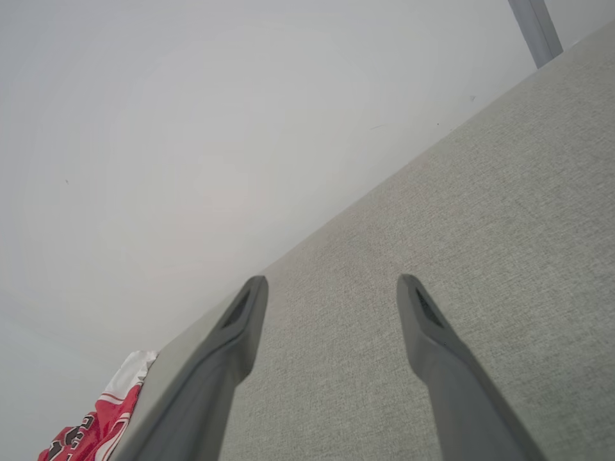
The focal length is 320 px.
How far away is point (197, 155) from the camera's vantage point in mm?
584

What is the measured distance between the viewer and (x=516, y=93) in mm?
340

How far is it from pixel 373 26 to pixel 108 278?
74.3 cm

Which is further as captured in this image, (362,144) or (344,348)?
(362,144)

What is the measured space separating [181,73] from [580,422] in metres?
0.600

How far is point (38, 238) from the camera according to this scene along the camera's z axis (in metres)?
0.701

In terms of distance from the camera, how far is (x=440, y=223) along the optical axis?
0.268 m

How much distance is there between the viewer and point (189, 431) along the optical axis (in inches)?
2.48

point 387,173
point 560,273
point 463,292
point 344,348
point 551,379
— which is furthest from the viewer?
point 387,173

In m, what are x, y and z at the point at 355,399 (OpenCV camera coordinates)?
(0.033, 0.115, 0.217)

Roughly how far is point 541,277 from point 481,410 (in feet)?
0.504

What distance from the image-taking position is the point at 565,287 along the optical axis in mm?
166

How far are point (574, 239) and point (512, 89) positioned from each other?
25.7 cm

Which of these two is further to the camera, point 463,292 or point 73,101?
point 73,101

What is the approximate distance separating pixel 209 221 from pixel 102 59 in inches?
12.49

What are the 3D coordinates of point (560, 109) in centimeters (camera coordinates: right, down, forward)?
(22.1, -10.6, 26.3)

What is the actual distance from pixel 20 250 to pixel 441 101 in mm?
910

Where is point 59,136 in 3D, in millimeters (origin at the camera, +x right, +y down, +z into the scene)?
(-439, -166, 579)

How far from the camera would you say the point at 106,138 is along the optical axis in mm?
576

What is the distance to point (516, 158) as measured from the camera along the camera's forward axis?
0.259 meters

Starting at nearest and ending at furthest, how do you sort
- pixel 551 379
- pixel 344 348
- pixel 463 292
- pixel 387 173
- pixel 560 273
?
pixel 551 379
pixel 560 273
pixel 463 292
pixel 344 348
pixel 387 173

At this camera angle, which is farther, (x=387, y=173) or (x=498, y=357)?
(x=387, y=173)

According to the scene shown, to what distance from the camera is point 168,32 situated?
0.485 meters
